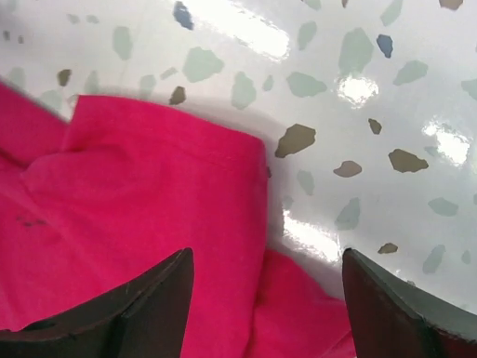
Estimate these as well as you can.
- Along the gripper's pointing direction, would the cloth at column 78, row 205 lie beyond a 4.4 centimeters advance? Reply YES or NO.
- YES
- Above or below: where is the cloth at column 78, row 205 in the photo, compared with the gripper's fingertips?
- above
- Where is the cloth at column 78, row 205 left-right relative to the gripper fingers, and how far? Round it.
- left 12 centimeters
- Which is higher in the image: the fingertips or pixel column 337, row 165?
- pixel column 337, row 165
